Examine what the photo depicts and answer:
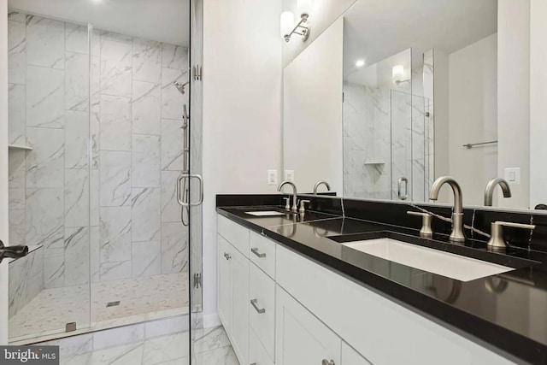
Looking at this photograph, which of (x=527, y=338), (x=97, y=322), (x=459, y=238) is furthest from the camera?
(x=97, y=322)

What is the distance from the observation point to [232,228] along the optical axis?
165 centimetres

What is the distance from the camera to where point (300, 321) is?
0.86 metres

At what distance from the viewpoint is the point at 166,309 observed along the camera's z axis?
213cm

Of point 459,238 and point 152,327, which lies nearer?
point 459,238

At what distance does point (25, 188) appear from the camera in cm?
220

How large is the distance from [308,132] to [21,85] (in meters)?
2.25

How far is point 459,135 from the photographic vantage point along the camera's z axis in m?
1.06

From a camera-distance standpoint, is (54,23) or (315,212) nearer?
(315,212)

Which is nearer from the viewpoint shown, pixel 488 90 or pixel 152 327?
pixel 488 90

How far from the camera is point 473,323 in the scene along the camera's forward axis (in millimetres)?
377

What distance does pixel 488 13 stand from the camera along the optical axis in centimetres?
95

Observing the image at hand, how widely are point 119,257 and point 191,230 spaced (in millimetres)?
1818

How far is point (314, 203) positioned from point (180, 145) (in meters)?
1.82

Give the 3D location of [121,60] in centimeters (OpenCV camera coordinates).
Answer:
(-157, -127, 282)

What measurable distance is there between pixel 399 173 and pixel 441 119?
303 mm

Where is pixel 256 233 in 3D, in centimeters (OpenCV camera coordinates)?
(-8, 24, 125)

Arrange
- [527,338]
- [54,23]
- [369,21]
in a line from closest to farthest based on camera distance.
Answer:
[527,338] → [369,21] → [54,23]

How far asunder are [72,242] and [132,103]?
1468 millimetres

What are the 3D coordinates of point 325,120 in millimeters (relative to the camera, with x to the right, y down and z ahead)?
(362, -431, 1904)

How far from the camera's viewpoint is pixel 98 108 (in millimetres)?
2684

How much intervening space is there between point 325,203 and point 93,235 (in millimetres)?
2236

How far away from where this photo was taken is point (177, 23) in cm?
261
